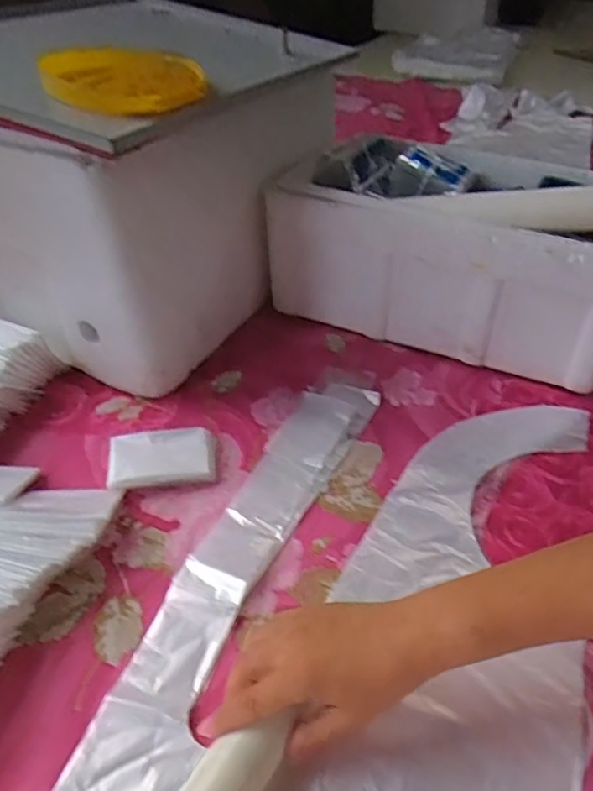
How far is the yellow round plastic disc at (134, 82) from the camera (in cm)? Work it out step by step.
Opposite edges: (39, 78), (210, 86)
Actual size ≈ 14.3 cm
Size in pixels = √((210 − 39)² + (86 − 78)²) = 171 px
Focal length ≈ 570 px
Depth = focal length × actual size ÷ size in pixels = 570 × 14.3 ÷ 171 = 47.7 cm
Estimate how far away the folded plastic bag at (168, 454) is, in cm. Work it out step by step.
Opposite edges: (108, 463), (216, 454)
Actual size ≈ 10.0 cm
Size in pixels = √((216 − 108)² + (463 − 454)²) = 108 px
Depth = focal length × actual size ÷ size in pixels = 570 × 10.0 ÷ 108 = 52.8 cm
